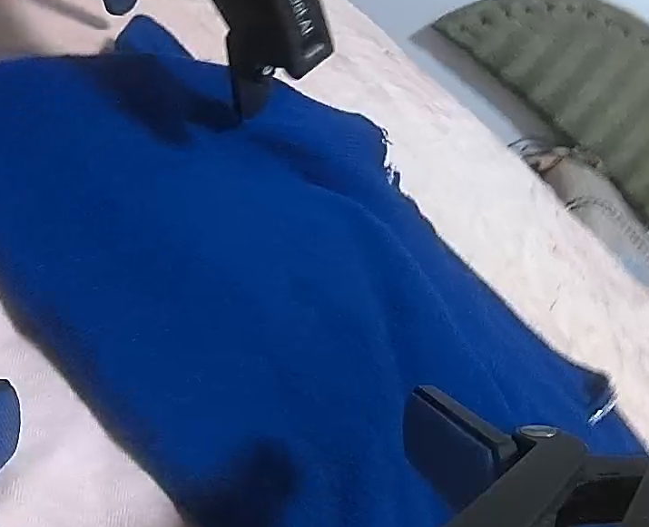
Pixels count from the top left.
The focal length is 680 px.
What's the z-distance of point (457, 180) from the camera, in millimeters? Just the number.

541

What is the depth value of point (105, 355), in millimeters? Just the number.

178

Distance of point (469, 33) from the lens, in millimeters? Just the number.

1414

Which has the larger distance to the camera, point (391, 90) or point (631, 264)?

point (631, 264)

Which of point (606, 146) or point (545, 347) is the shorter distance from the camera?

point (545, 347)

